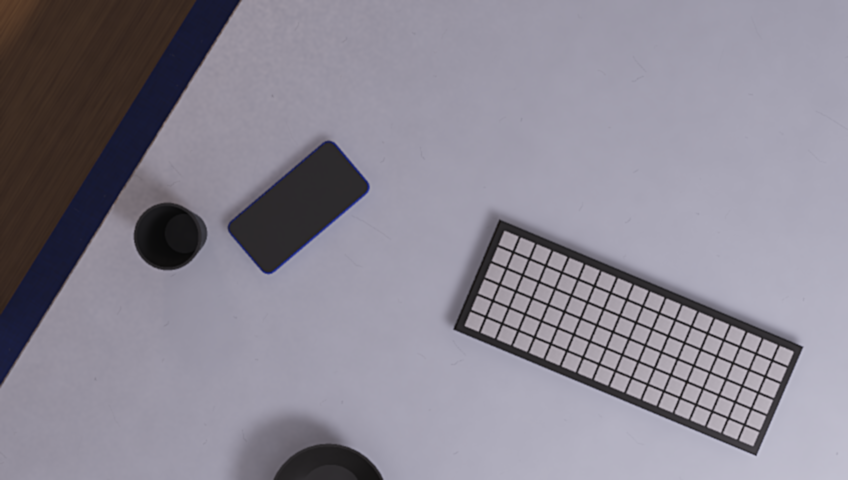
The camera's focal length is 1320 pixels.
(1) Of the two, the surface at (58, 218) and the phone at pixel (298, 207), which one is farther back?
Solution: The surface at (58, 218)
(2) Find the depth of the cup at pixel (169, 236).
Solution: Approx. 1.44 meters
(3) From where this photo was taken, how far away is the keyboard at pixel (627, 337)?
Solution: Approx. 1.43 meters
